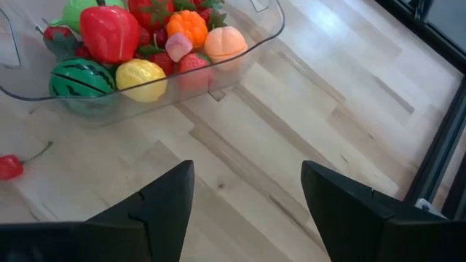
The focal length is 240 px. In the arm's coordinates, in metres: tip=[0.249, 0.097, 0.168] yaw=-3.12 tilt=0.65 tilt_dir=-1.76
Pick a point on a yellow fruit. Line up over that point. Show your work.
Yellow fruit: at (138, 72)
Spot straight below the gripper: (217, 186)
Gap right in the image ~ -0.092 m
Gap up in the image ~ 0.116 m
Image right, in the arm's axes = (cos(yaw), sin(yaw)) = (cos(-3.12), sin(-3.12)) = (-1.000, -0.022)
Image up, in the arm's axes = (-sin(yaw), cos(yaw)) = (0.022, -1.000)
Move = gap right * image right + gap up * image up = -0.092 * (-1.000, -0.022) + 0.116 * (0.022, -1.000) = (0.095, -0.114) m
Goal = tip + move = (0.249, 0.097) + (0.095, -0.114) = (0.344, -0.017) m
Distance to move = sqrt(0.095**2 + (-0.114)**2) = 0.148 m
Lined up to begin with (within 0.02 m)? 0.148 >= 0.02, so no
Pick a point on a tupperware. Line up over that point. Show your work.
Tupperware: at (28, 62)
Spot straight below the gripper: (217, 186)
Gap right in the image ~ -0.230 m
Gap up in the image ~ 0.142 m
Image right, in the arm's axes = (cos(yaw), sin(yaw)) = (cos(-3.12), sin(-3.12)) = (-1.000, -0.022)
Image up, in the arm's axes = (-sin(yaw), cos(yaw)) = (0.022, -1.000)
Move = gap right * image right + gap up * image up = -0.230 * (-1.000, -0.022) + 0.142 * (0.022, -1.000) = (0.233, -0.137) m
Goal = tip + move = (0.249, 0.097) + (0.233, -0.137) = (0.482, -0.040) m
Distance to move = sqrt(0.233**2 + (-0.137)**2) = 0.270 m
Lined up to begin with (within 0.02 m)? 0.270 >= 0.02, so no
